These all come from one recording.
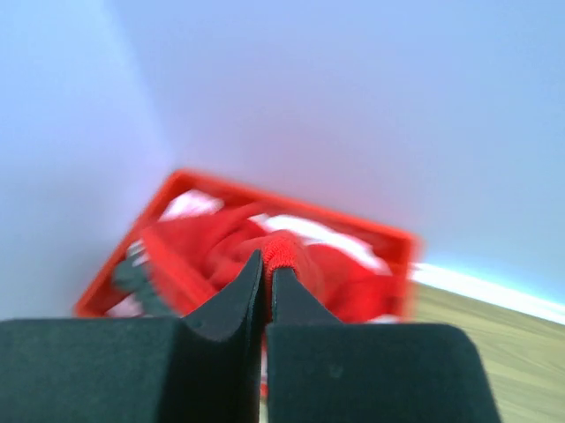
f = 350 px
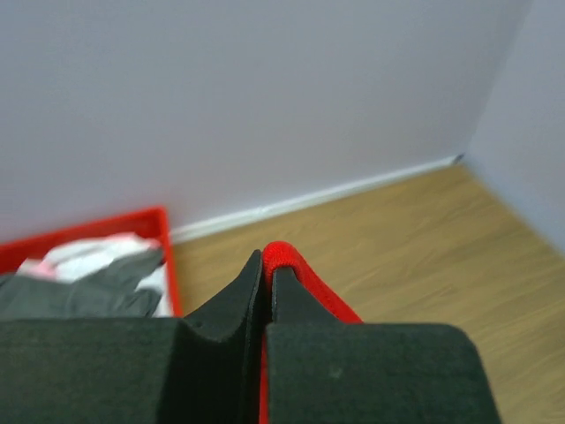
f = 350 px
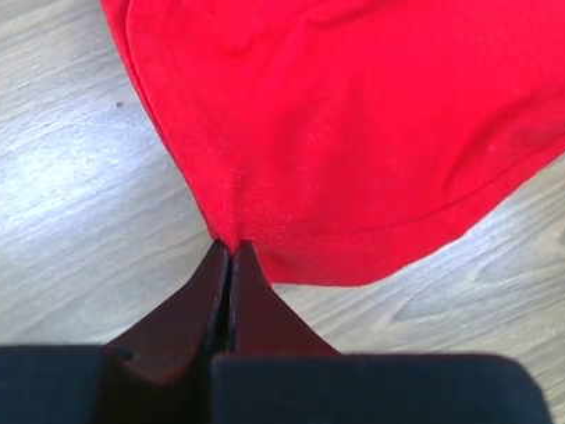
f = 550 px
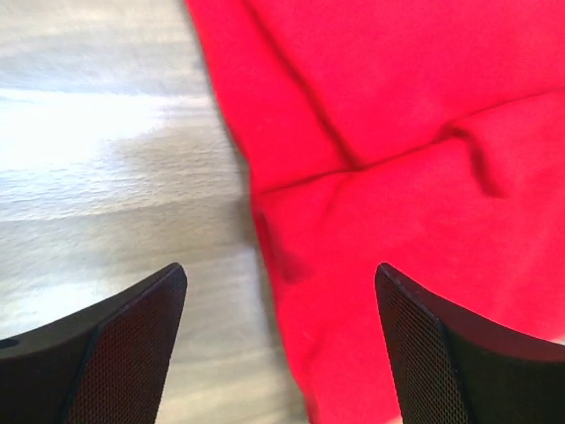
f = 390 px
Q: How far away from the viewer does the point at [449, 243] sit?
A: 9.6 in or so.
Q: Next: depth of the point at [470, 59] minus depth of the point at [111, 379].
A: Depth difference is 5.5 in.
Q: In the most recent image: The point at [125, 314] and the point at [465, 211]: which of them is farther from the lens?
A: The point at [465, 211] lies farther out.
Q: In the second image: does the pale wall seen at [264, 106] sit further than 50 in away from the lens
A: no
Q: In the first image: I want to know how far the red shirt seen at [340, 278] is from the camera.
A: About 20.7 in from the camera.
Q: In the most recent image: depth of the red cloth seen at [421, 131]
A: I'd estimate 9.0 in.
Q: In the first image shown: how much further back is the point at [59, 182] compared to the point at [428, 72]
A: 2.2 in farther.
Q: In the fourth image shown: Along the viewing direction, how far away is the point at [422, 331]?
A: 3.7 in, roughly.
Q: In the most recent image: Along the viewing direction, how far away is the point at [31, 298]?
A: The depth is 7.5 in.
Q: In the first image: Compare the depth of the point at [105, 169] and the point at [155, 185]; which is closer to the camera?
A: That's the point at [105, 169].
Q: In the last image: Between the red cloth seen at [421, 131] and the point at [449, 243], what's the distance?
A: roughly 2.9 in
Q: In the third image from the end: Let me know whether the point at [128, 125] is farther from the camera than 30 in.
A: no
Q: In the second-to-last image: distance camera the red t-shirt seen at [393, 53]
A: 9.4 in.
